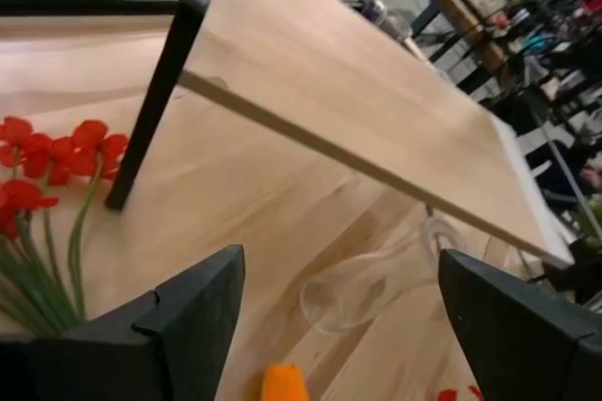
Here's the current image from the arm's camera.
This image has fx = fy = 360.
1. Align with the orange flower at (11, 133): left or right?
left
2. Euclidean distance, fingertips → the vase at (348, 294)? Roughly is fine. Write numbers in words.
twenty-seven centimetres
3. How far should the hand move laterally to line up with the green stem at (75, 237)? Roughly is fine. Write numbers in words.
seventeen centimetres to the left
